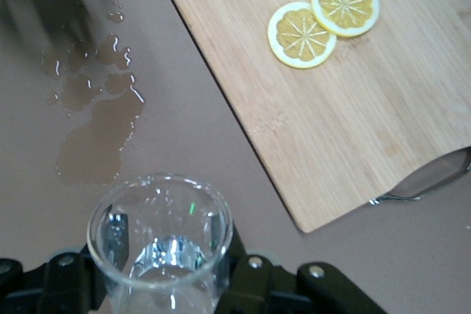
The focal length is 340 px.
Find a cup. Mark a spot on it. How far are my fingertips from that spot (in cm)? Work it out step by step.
Where the fingertips would meet: pixel (172, 232), depth ≈ 16.4 cm
Cup: pixel (160, 230), depth ≈ 14.8 cm
Forward = object depth − fingertip depth = 14.8 − 16.4 = -1.6 cm
Right of the fingertips ≈ -0.4 cm
Down from the fingertips ≈ -0.7 cm
Distance = √(forward² + right² + down²) = √((-1.6)² + (-0.4)² + (-0.7)²) = 1.8 cm
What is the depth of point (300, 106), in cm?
28.3
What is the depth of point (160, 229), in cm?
14.8
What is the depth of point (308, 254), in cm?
28.5
